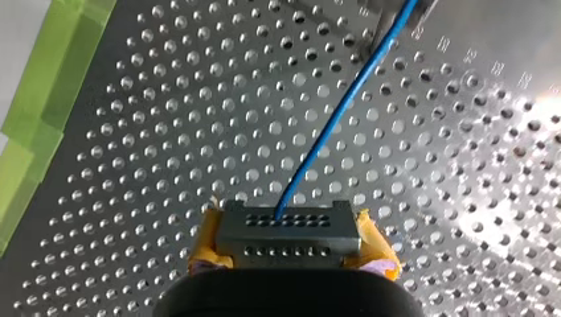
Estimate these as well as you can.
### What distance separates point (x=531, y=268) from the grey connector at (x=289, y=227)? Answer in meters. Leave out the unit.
0.240

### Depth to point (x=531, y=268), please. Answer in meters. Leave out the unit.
0.280

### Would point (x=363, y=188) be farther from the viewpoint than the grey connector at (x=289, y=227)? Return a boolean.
True

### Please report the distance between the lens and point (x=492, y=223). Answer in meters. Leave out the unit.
0.282

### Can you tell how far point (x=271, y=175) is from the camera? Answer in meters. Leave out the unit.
0.300

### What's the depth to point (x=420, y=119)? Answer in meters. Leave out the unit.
0.285

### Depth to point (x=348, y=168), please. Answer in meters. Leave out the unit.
0.293

